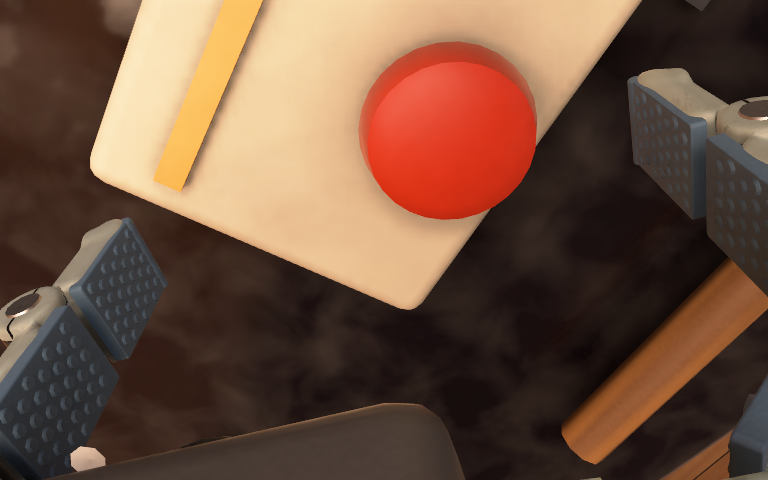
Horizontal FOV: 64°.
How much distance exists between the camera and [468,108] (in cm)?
18.6

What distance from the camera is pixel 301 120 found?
210 millimetres

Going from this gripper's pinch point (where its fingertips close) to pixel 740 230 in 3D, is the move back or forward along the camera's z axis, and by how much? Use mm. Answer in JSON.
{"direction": "back", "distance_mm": 55}

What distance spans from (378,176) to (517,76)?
5.4 centimetres

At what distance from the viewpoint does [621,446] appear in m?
0.392

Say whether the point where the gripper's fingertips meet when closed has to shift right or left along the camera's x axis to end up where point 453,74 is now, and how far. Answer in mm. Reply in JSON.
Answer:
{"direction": "right", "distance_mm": 22}

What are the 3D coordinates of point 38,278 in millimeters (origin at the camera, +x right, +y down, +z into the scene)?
(-176, 20, 313)

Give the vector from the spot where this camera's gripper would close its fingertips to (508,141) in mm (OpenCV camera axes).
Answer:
(40, -16, 21)

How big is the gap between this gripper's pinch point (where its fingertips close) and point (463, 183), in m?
0.039

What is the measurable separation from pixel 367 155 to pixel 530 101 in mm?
54

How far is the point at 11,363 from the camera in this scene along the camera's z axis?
0.412ft

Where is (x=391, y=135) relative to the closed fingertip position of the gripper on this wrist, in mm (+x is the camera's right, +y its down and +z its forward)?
(4, -18, 19)

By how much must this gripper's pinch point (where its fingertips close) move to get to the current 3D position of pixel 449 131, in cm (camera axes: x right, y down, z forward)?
(2.2, -1.9, 1.8)

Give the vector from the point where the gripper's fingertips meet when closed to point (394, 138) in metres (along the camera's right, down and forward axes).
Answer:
(0.005, -0.017, 0.019)

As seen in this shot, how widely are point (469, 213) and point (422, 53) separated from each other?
0.055m

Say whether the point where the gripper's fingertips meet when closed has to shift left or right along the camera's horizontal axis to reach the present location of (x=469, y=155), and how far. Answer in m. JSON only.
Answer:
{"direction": "right", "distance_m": 0.029}

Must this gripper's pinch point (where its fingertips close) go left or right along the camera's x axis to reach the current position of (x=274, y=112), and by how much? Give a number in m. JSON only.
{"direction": "left", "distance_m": 0.035}

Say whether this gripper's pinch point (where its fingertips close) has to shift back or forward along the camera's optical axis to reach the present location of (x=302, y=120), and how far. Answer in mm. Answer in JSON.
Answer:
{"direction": "forward", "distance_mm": 38}

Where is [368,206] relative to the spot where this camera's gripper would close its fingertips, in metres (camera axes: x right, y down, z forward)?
(-0.004, 0.002, 0.056)

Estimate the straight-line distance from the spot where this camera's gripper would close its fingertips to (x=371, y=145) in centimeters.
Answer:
2.8
